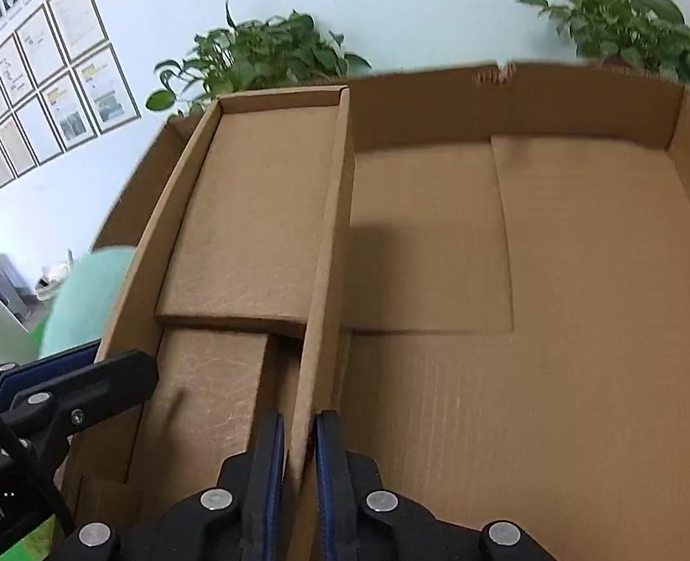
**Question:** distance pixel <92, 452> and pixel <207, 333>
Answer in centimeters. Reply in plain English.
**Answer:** Pixel <207, 333> lies at a distance from pixel <92, 452> of about 6.7 cm.

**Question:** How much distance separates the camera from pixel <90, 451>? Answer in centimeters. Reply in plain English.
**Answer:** Relative to the camera, pixel <90, 451> sits at a depth of 11.3 cm.

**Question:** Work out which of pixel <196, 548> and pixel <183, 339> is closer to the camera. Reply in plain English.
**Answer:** Out of pixel <196, 548> and pixel <183, 339>, closest to the camera is pixel <196, 548>.

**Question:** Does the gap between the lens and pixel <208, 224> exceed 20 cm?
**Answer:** No

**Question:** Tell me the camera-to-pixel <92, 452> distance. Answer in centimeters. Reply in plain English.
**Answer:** Pixel <92, 452> sits 11.4 cm from the camera.

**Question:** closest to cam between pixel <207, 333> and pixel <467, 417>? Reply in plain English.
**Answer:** The nearer to the camera, of pixel <207, 333> and pixel <467, 417>, is pixel <207, 333>.

